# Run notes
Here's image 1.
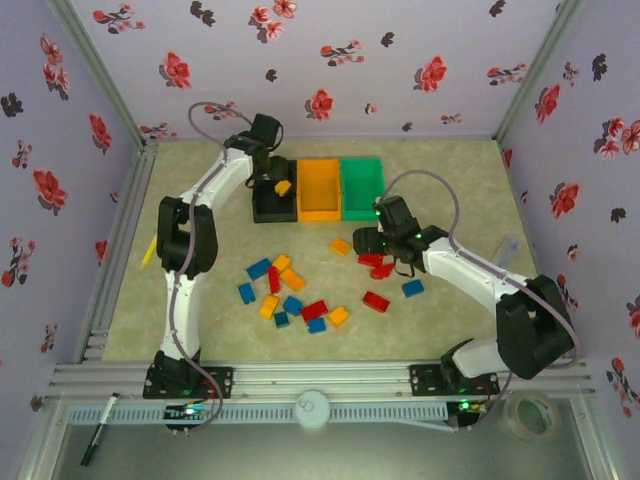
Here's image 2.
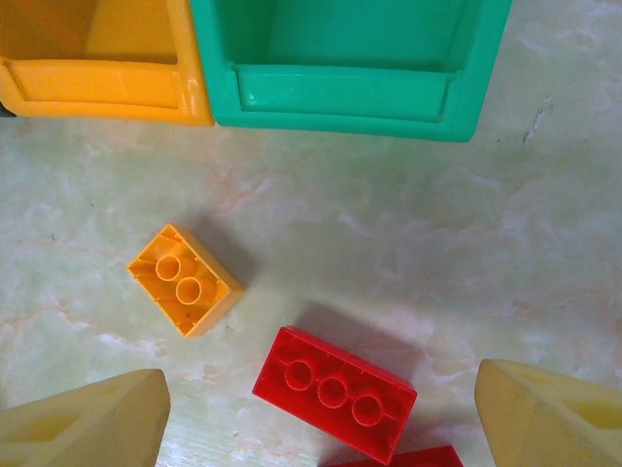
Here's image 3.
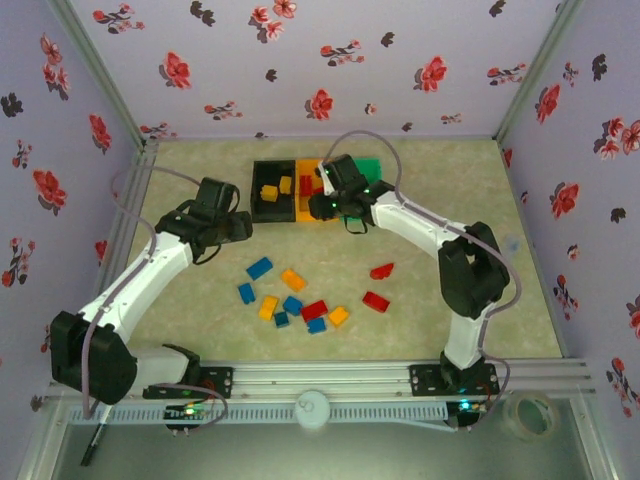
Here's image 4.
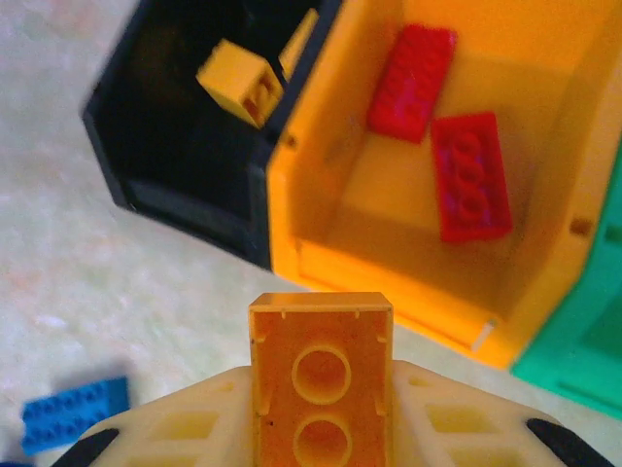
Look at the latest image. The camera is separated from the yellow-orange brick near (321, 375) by 80 millimeters.
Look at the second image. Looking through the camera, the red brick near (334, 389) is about 167 millimeters away.
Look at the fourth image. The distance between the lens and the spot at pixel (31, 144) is 322 millimeters.
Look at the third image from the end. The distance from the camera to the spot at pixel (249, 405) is 187 millimeters.
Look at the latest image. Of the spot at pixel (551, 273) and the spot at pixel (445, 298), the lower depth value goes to the spot at pixel (551, 273).
